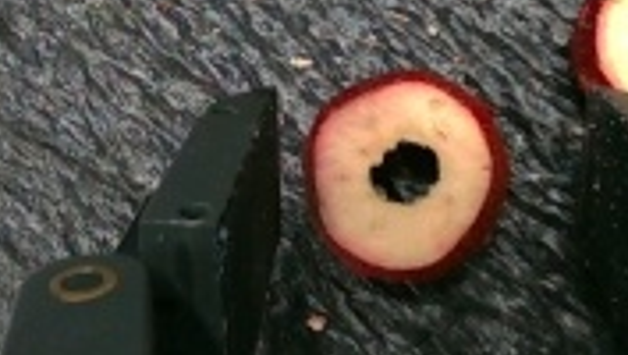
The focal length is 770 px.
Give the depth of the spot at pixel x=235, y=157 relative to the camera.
Approx. 8.3 centimetres.
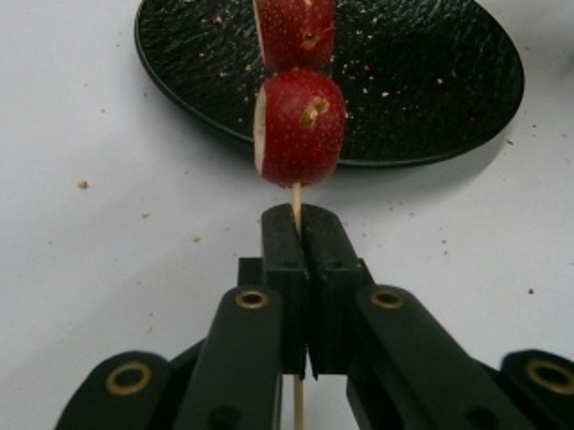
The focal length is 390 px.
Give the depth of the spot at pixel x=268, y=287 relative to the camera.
Approx. 7.9 centimetres.
